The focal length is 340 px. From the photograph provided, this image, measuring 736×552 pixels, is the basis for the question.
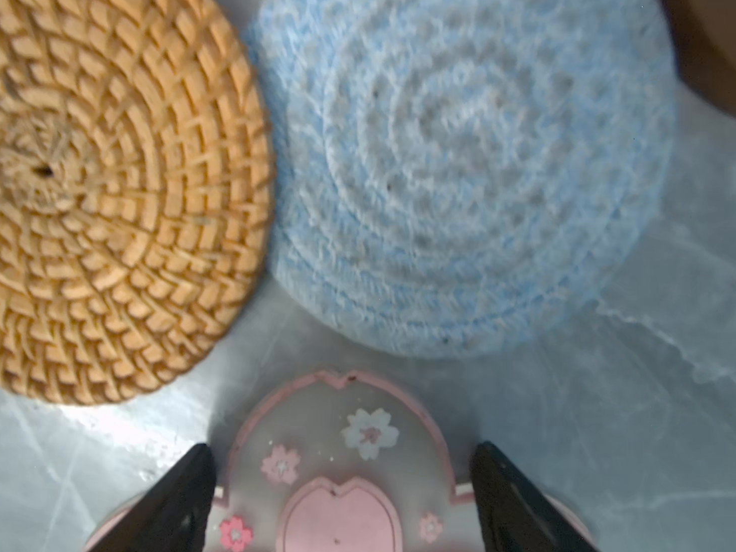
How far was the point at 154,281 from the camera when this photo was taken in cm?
7.6

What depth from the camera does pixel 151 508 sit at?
68 mm

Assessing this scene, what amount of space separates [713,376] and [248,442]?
0.132 meters

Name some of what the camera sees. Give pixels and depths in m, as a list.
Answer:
- translucent pink-blossom flower mat [340,529]: 0.096 m
- round woven tan rattan mat [45,185]: 0.074 m
- light-blue crochet mat [461,168]: 0.082 m

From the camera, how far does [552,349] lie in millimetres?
98

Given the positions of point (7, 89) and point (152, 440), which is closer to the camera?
point (7, 89)

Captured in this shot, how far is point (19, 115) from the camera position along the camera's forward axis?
0.072 meters

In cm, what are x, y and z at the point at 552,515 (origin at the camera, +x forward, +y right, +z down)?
(7.1, 3.6, 4.4)

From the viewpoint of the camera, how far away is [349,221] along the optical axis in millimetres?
83

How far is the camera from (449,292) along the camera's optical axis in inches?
3.46

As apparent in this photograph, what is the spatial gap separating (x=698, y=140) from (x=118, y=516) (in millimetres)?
187

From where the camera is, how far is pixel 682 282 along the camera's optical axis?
98 mm

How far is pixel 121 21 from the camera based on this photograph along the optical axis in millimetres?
69

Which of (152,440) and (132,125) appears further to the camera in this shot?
(152,440)

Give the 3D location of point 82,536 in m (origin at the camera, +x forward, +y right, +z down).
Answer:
(0.096, -0.085, 0.072)

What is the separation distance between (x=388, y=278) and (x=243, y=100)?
2.01 inches

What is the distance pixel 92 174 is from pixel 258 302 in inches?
1.87
